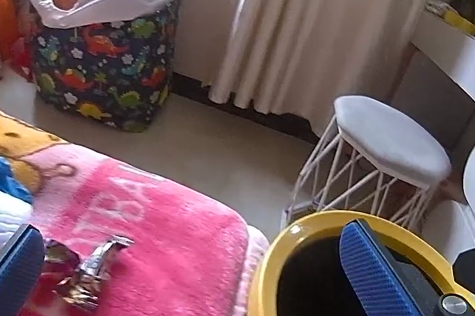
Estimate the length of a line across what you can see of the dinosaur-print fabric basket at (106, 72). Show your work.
Physical size: about 50.6 cm
Edges: (36, 83), (173, 57)
Size in pixels = sqrt((173 - 36)^2 + (83 - 57)^2) = 139 px
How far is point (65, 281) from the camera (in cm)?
23.3
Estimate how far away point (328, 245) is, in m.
0.347
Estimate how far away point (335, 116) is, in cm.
87.2
